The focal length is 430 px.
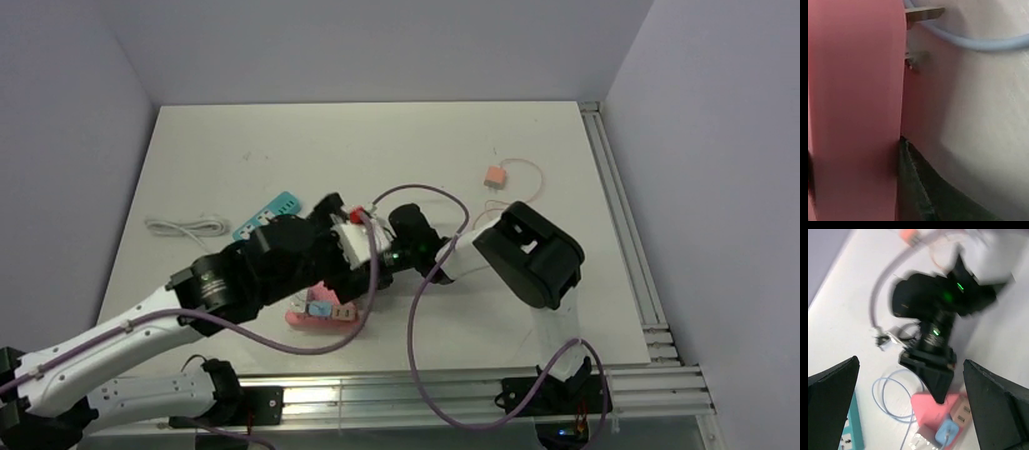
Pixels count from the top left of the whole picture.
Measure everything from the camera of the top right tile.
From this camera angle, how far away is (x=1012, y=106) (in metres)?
0.121

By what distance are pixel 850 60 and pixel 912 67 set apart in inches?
1.65

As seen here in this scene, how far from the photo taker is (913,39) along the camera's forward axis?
153mm

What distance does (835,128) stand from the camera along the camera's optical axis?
0.126 metres

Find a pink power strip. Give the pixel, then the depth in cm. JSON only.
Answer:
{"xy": [847, 89], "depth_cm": 12.0}

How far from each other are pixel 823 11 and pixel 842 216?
0.237ft

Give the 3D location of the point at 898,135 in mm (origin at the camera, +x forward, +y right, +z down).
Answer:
(137, -7, 8)

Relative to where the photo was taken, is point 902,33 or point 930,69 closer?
point 902,33

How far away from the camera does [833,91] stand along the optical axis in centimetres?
11.9

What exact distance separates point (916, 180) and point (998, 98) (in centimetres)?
3.6

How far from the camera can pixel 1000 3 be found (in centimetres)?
11.9

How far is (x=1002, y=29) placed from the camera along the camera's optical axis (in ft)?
0.393

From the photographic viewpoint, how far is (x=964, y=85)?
135 mm

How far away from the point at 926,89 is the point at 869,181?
0.123 feet

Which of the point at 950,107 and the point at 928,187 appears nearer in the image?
the point at 928,187

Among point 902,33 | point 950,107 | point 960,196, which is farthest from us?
point 950,107

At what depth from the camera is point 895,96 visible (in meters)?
0.129

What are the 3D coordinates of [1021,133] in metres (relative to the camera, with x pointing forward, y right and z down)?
(0.119, 0.027, 0.006)
